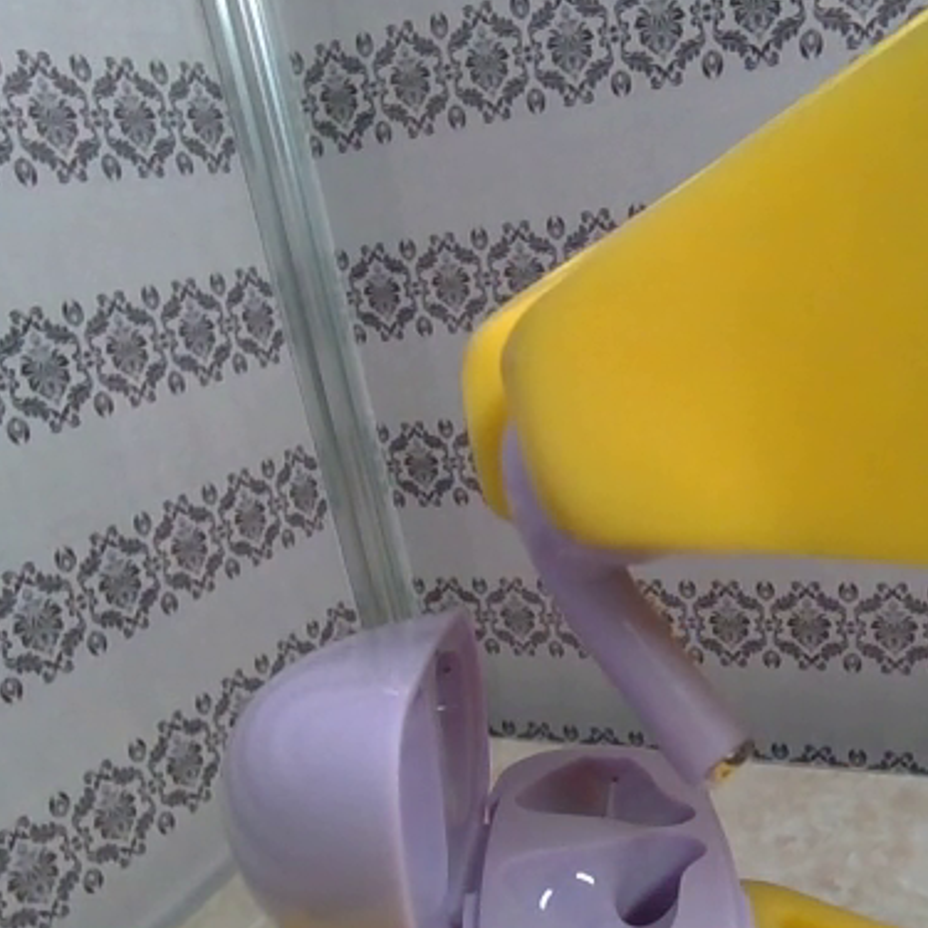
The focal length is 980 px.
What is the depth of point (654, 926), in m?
0.07
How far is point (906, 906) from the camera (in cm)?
52.7
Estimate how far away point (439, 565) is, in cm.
80.9
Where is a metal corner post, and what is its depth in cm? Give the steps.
Location: (256, 73)
Opposite edges: (280, 302), (340, 287)
Size in pixels = √((340 − 280)² + (302 − 287)²) = 62 px
Physical size ≈ 4.6 cm
Depth = focal length × physical size ÷ size in pixels = 980 × 4.6 ÷ 62 = 72.7 cm
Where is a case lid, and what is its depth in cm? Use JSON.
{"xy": [360, 753], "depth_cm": 6.0}
